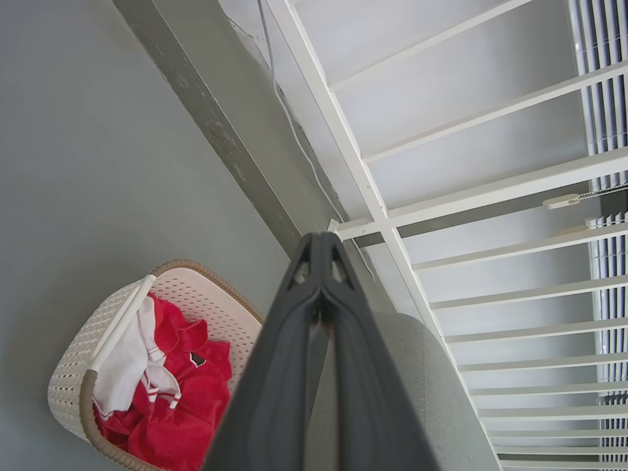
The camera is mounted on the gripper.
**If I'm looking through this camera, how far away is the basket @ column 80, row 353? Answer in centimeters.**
32.7

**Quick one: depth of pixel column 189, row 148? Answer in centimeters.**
65.7

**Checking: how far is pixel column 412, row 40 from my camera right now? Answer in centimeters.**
82.3

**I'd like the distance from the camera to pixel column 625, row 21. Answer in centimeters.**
54.7

